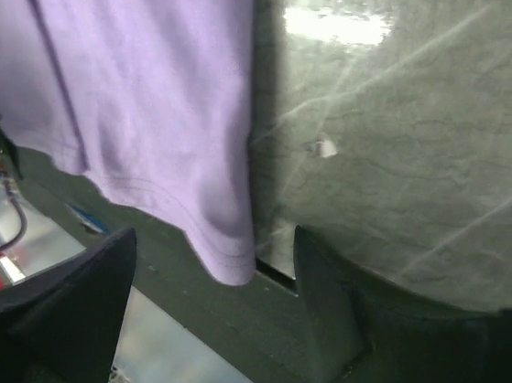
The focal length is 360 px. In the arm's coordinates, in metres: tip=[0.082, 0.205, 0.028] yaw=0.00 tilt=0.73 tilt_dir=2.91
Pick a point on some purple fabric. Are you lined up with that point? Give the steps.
Purple fabric: pixel (115, 75)
Spot straight below the gripper: (226, 225)
Gap right in the picture ≈ -0.063 m
Gap up in the picture ≈ 0.049 m
Picture right, in the arm's axes = (cos(yaw), sin(yaw)) = (cos(0.00), sin(0.00)) = (1.000, 0.000)
Picture up, in the arm's axes = (-sin(yaw), cos(yaw)) = (0.000, 1.000)
Move = gap right · picture right + gap up · picture up = -0.063 · (1.000, 0.000) + 0.049 · (0.000, 1.000) = (-0.063, 0.049) m
New position = tip + move = (0.082, 0.205) + (-0.063, 0.049) = (0.019, 0.254) m
Distance to move = √((-0.063)² + 0.049²) = 0.080 m
Lined up (within 0.02 m)? 0.080 ≥ 0.02, so no
